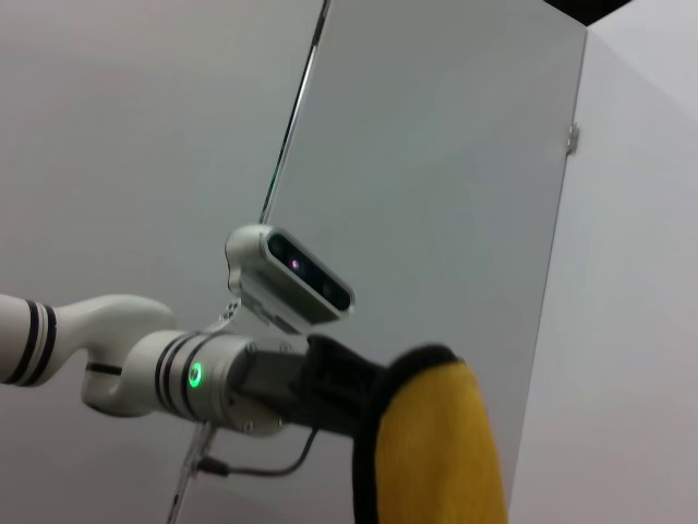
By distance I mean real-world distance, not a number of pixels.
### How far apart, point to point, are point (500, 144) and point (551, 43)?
17.5cm

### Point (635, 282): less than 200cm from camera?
yes

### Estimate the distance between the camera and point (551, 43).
90.5cm

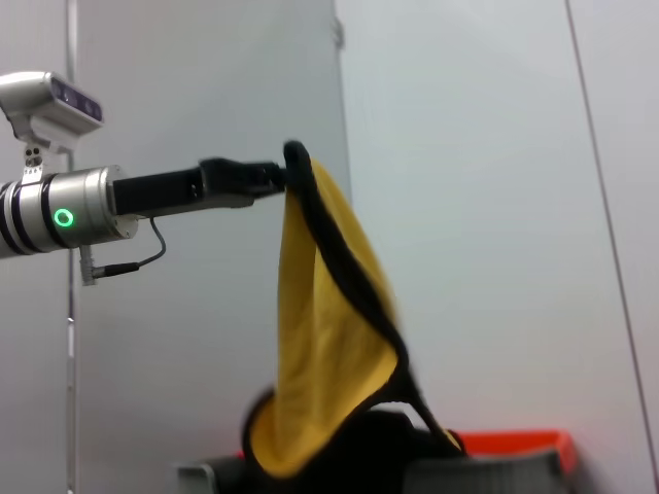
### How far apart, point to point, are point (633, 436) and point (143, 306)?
54.4cm

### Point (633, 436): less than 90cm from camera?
yes

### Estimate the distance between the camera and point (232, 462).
58.6cm

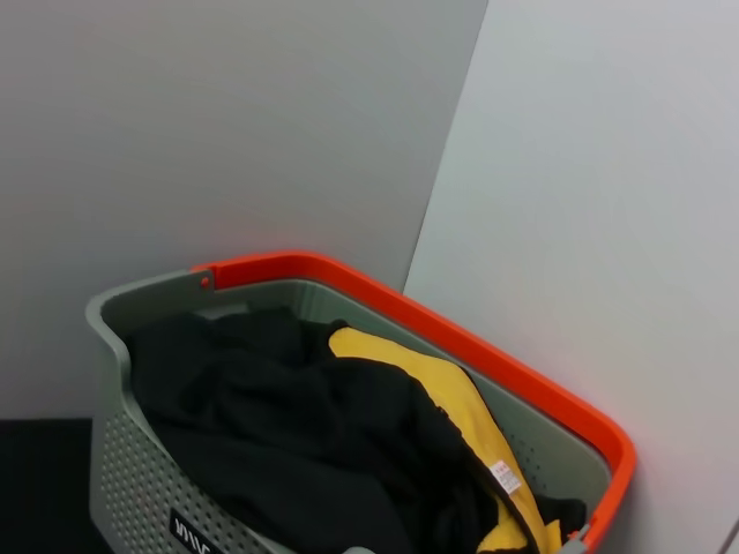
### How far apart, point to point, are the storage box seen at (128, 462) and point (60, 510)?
13.0cm

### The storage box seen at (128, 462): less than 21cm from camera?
no

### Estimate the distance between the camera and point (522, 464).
56.3cm

